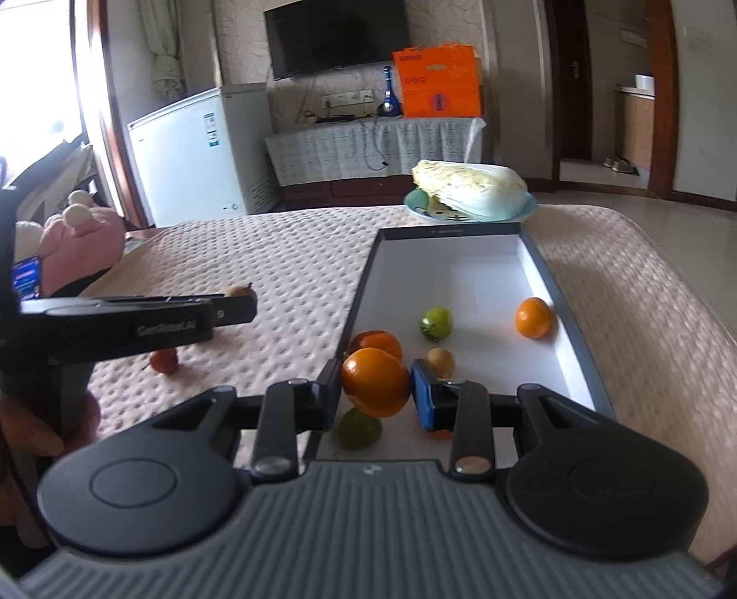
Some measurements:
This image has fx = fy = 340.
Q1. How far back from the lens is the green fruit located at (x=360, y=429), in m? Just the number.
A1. 0.200

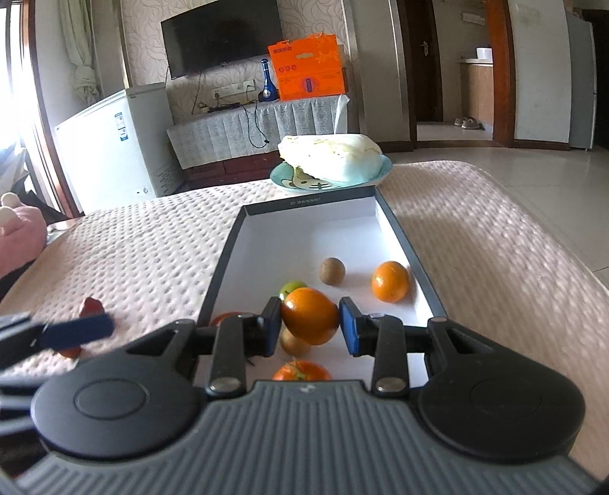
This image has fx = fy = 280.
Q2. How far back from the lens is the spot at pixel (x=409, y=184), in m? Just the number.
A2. 0.442

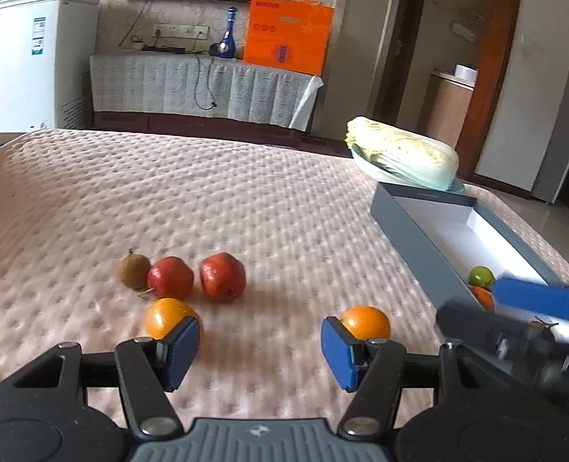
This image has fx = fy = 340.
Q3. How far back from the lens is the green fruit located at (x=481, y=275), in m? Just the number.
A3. 0.297

